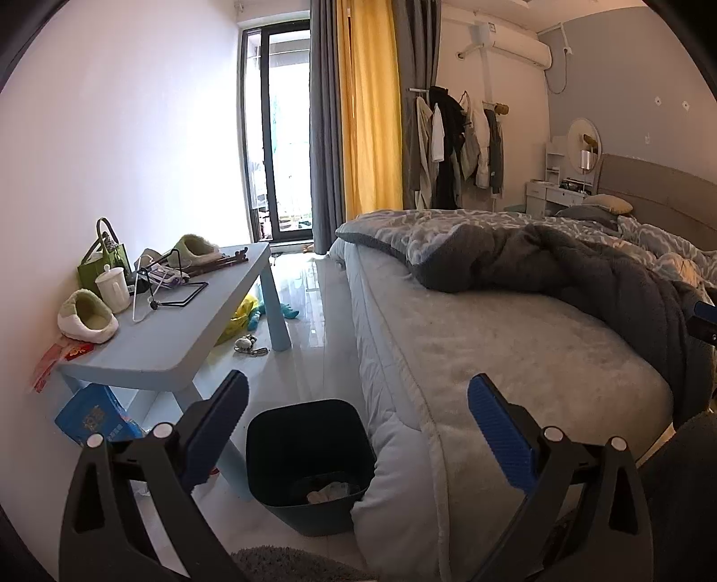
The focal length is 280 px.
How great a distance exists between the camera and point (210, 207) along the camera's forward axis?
4.991 feet

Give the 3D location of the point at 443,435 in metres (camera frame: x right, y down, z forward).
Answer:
(0.096, 0.153, 0.267)

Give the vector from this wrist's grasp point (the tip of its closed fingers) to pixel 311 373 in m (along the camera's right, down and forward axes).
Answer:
(-0.168, 0.248, 0.868)

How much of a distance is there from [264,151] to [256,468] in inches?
93.94

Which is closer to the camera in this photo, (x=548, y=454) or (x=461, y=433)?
(x=548, y=454)

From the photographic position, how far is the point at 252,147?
2.063m

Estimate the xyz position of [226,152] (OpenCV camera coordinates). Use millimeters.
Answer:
(-978, -1089, 1701)

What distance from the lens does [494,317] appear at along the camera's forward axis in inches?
18.68

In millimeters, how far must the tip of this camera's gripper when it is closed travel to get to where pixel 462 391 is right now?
240

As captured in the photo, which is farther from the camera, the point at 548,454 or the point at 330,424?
the point at 330,424

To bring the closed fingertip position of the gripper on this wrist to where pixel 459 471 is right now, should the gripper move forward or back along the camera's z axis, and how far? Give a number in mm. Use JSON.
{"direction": "forward", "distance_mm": 97}

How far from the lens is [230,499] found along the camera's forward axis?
1.713 feet

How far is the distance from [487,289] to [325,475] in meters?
0.616

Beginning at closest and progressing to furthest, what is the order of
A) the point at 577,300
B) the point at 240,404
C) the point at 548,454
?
the point at 548,454 < the point at 240,404 < the point at 577,300

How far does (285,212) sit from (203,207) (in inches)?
41.65

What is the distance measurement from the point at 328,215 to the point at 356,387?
59.97 inches

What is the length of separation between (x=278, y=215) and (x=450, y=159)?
5.138ft

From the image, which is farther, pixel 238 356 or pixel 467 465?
pixel 238 356

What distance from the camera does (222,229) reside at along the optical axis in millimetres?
1724

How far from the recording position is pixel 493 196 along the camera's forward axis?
6.593 feet

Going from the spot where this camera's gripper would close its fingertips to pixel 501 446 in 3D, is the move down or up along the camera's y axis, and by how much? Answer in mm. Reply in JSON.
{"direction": "down", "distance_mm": 19}

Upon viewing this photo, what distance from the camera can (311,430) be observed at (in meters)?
0.541

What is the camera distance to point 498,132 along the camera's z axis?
1690mm

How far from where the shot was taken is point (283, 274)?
1.912m

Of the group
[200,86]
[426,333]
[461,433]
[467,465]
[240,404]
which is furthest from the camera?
[200,86]

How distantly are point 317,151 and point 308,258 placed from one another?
85.3 cm

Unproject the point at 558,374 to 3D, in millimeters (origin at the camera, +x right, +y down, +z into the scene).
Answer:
(291, 111, 309)
